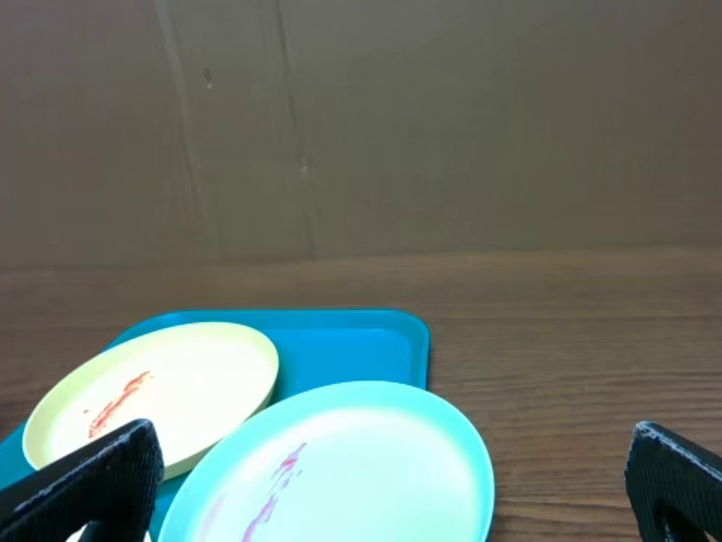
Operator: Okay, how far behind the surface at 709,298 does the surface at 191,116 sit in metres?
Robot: 0.158m
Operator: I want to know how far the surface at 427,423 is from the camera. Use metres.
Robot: 0.326m
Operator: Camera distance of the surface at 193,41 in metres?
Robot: 0.566m
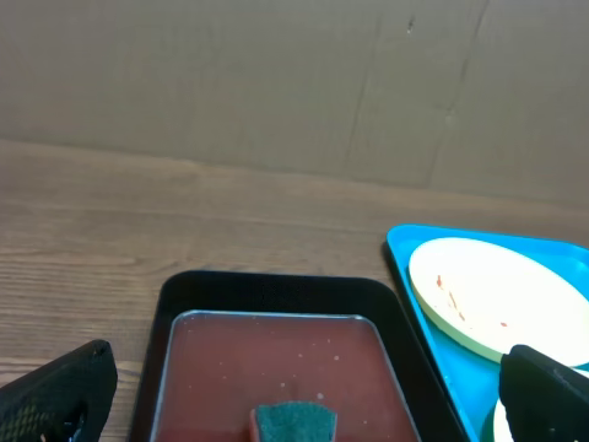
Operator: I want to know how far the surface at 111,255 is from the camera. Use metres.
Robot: 0.381m
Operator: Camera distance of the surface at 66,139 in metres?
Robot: 0.565m
